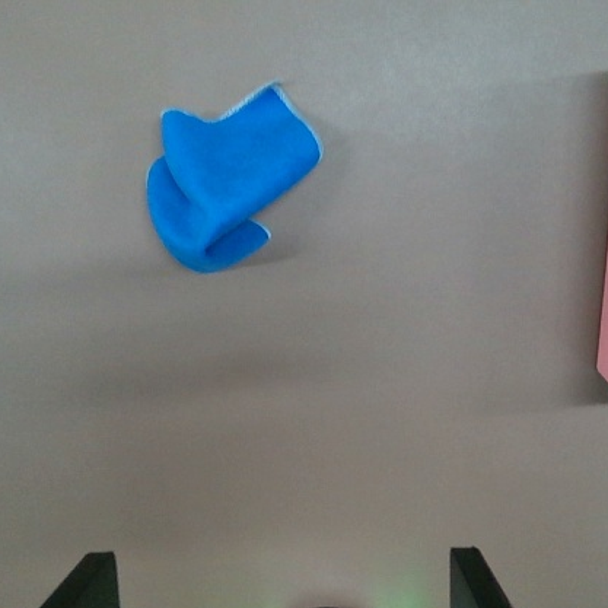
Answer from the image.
In the wrist view, the vertical jog that puts the tool tip in line with the blue cloth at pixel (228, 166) is 18.3 cm up.
Looking down the gripper's axis, the fingertips are behind the blue cloth by 35.7 cm.
